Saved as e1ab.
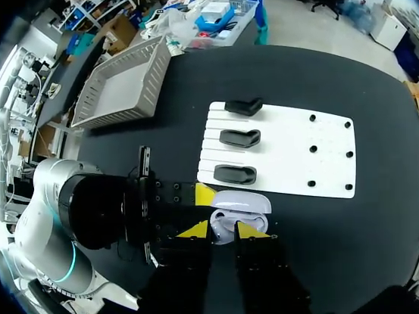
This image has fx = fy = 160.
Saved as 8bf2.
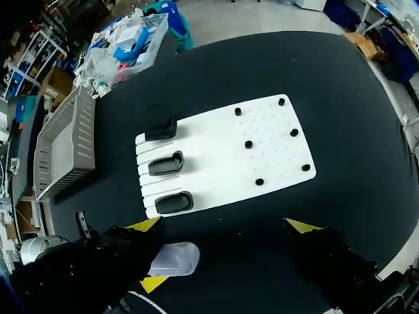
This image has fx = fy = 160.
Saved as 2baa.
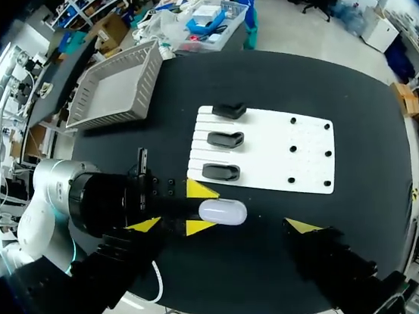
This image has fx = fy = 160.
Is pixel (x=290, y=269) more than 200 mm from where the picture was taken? yes
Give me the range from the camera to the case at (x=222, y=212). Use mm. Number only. 148
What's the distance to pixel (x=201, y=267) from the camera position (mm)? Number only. 281
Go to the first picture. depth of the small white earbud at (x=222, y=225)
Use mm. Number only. 109
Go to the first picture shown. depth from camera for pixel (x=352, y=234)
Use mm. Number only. 186
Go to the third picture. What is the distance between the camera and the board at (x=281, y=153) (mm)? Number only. 285
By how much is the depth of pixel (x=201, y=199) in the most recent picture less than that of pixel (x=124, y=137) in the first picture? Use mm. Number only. 214
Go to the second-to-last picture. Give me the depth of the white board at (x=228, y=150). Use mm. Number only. 255
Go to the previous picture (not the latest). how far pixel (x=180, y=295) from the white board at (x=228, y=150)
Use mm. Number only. 302
